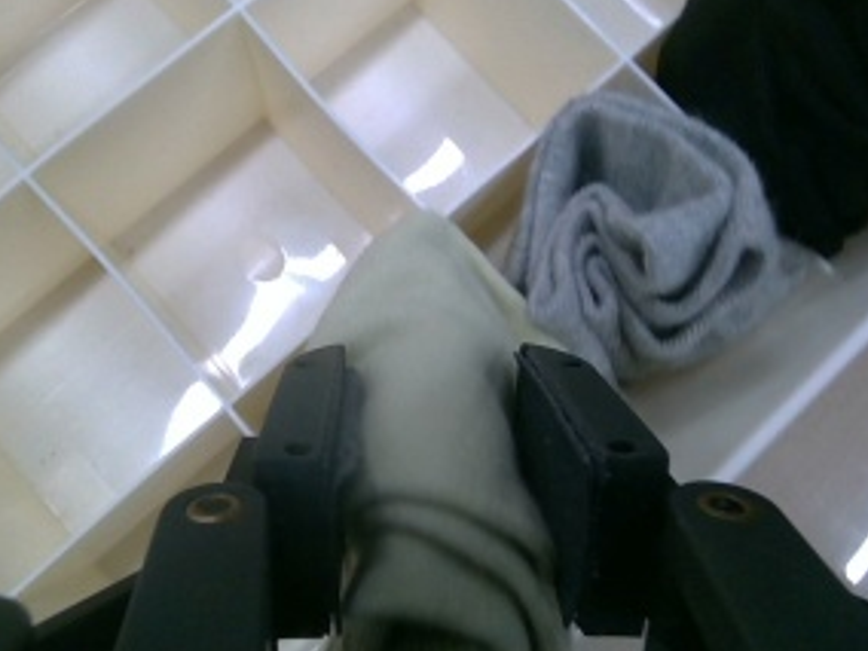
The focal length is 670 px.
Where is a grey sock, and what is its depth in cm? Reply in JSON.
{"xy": [655, 246], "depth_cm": 11.2}
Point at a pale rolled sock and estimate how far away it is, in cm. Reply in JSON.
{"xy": [441, 496], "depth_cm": 8.4}
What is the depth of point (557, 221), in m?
0.135
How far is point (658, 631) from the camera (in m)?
0.073
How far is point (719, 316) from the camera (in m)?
0.118
